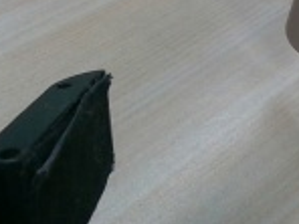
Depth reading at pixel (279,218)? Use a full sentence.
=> The distance from the camera to pixel (279,218) is 140 mm.
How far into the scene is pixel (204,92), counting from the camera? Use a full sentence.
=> The camera sees pixel (204,92) at a depth of 168 mm.
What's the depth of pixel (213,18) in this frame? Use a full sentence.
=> Pixel (213,18) is at a depth of 187 mm.
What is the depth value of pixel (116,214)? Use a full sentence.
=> The z-distance from the camera to pixel (116,214) is 146 mm.
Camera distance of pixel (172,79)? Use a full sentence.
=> Pixel (172,79) sits 172 mm from the camera.
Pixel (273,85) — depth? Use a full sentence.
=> From the lens, pixel (273,85) is about 167 mm away.
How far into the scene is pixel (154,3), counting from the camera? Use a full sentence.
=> Pixel (154,3) has a depth from the camera of 194 mm.
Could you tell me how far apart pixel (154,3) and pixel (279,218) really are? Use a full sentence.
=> distance from pixel (154,3) to pixel (279,218) is roughly 107 mm
